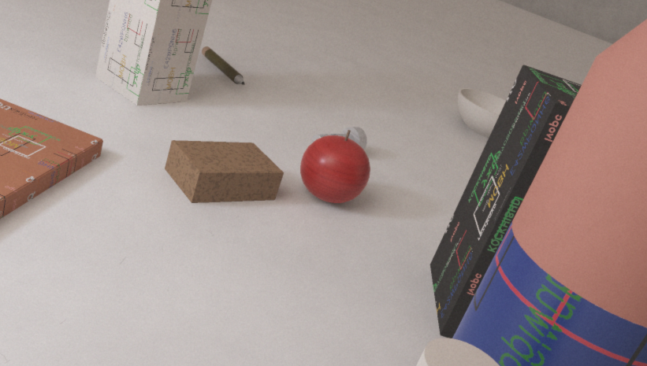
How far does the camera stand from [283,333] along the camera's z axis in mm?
423

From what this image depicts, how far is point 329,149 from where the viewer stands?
585mm

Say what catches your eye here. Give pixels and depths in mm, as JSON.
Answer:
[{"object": "box", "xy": [222, 171], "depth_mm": 534}, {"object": "marker", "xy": [223, 65], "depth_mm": 849}]

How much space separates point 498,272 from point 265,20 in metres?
1.007

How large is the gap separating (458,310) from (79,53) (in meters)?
0.527

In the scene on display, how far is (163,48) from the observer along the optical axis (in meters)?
0.660

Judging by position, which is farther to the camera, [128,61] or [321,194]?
[128,61]

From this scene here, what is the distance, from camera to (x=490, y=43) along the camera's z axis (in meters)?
1.868

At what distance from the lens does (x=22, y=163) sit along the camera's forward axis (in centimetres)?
47.3

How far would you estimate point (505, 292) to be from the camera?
0.898 ft

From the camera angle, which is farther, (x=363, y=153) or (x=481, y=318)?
(x=363, y=153)

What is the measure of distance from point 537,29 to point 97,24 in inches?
84.39

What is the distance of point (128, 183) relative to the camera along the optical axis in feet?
1.732

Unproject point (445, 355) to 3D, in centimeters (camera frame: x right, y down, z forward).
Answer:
(4.1, 5.8, 22.2)

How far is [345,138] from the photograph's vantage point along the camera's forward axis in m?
0.598

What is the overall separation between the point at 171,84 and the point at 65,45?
163mm

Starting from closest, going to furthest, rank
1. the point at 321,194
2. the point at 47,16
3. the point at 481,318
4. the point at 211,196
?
1. the point at 481,318
2. the point at 211,196
3. the point at 321,194
4. the point at 47,16

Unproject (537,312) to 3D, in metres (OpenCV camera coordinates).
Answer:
(0.084, 0.051, 0.259)
